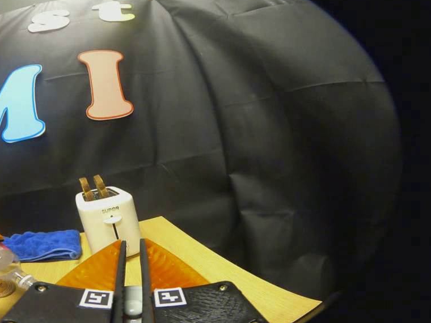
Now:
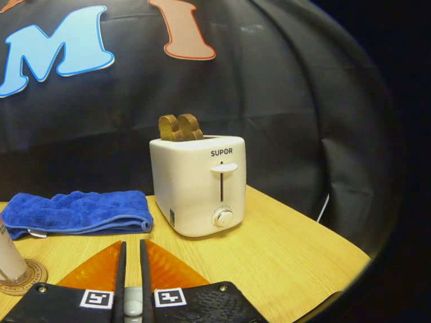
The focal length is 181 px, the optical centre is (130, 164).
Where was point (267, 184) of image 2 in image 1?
[181, 216]
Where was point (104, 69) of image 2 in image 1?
[37, 137]
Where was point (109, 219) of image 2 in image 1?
[49, 251]
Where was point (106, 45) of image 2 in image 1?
[40, 112]
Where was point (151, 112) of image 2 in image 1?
[77, 169]
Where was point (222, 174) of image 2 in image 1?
[113, 224]
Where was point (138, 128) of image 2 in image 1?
[67, 184]
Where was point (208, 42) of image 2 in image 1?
[128, 97]
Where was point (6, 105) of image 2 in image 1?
out of view
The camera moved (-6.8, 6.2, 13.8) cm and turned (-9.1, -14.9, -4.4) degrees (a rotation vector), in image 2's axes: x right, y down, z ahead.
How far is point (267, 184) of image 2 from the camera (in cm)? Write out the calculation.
In image 1: (181, 216)
Lens distortion: too large to triangulate
Depth ~ 39.5 cm
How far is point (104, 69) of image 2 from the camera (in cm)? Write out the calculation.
In image 1: (37, 137)
Lens distortion: too large to triangulate
Depth ~ 37.5 cm
